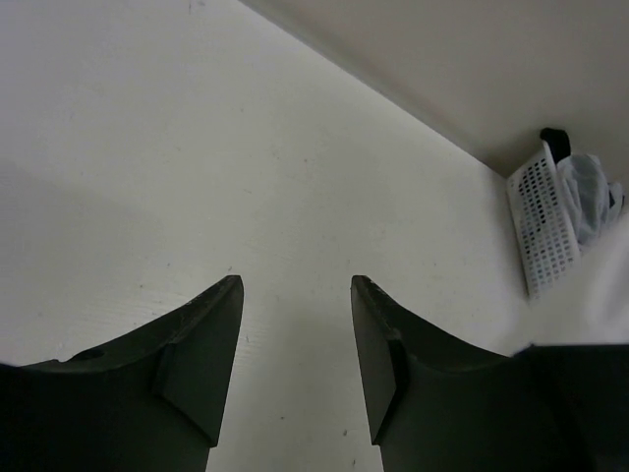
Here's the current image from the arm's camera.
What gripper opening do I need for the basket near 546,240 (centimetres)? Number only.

10

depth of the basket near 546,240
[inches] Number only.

26

